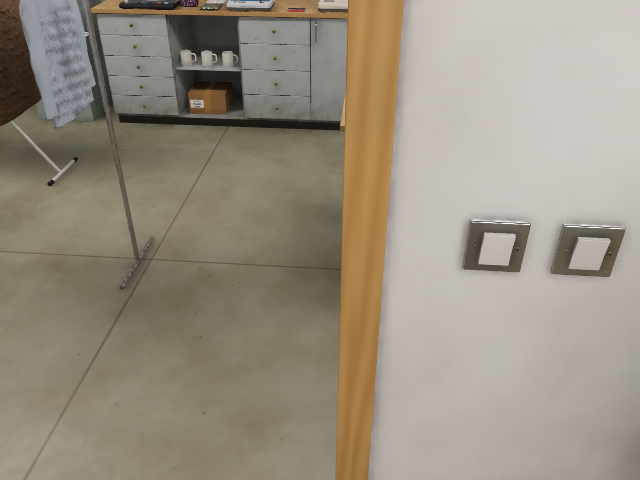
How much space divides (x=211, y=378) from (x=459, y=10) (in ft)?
6.265

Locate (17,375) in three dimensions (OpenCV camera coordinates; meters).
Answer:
(-1.199, 0.537, 2.325)

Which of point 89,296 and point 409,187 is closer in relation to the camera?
point 409,187

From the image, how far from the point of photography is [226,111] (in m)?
4.430

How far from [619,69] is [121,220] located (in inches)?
118.41

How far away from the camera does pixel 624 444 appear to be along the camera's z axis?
1069mm

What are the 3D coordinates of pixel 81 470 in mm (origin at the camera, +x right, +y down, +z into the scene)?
(-798, 772, 1964)

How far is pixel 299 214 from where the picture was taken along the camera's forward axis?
11.107 ft

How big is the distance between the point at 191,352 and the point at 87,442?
53.0cm

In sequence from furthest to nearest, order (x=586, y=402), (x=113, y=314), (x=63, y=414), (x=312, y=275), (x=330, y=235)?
(x=330, y=235) → (x=312, y=275) → (x=113, y=314) → (x=63, y=414) → (x=586, y=402)

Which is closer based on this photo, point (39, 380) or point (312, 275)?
point (39, 380)

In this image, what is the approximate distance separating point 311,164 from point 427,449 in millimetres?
2972

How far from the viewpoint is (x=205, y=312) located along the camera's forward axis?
2.651 m

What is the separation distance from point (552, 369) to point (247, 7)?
356.2cm

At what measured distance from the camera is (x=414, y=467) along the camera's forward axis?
115.6 cm

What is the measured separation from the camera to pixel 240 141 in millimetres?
4261

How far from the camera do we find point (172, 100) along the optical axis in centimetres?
435.1

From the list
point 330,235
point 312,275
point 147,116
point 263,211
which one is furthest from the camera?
point 147,116

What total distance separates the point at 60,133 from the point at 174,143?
905mm

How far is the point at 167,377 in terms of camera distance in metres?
2.318

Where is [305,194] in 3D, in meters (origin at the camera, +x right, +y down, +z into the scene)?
(-0.089, -0.278, 3.588)

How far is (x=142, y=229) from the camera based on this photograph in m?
3.244

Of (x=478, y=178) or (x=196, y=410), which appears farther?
(x=196, y=410)
